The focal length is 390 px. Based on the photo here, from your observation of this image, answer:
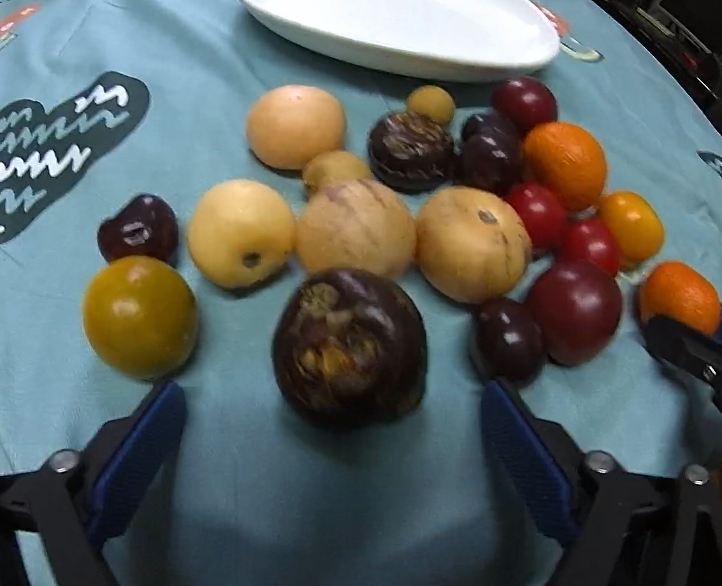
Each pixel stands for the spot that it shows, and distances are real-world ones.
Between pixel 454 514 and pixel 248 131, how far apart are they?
16.9 cm

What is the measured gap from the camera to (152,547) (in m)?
0.089

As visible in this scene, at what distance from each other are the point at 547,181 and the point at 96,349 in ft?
0.621

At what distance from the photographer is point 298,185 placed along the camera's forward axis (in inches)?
6.38

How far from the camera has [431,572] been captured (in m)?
0.099

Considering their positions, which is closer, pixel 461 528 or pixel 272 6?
pixel 461 528

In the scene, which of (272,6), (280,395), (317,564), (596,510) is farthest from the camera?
(272,6)

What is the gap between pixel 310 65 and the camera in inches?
8.05

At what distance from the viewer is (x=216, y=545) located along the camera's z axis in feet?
0.309

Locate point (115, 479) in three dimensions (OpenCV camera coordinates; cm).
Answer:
(-5.0, 4.0, 6.3)

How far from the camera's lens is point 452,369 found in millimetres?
135

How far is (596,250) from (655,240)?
1.85 inches

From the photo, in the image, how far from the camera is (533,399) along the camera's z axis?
132mm

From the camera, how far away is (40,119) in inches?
6.37

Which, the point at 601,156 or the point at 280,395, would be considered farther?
the point at 601,156

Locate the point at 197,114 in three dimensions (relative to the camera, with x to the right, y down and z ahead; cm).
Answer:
(-8.4, -9.2, 17.5)

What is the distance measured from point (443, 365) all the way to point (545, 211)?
3.06 inches

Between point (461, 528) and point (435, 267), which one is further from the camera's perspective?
point (435, 267)

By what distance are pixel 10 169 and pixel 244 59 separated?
15.6 centimetres

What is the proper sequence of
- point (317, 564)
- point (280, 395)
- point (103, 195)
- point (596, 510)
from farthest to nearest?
point (103, 195)
point (280, 395)
point (317, 564)
point (596, 510)

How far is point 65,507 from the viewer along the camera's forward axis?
0.047 m

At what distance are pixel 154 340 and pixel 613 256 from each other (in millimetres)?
179

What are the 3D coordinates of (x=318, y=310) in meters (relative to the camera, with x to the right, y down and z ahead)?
(-0.011, 0.005, 0.102)
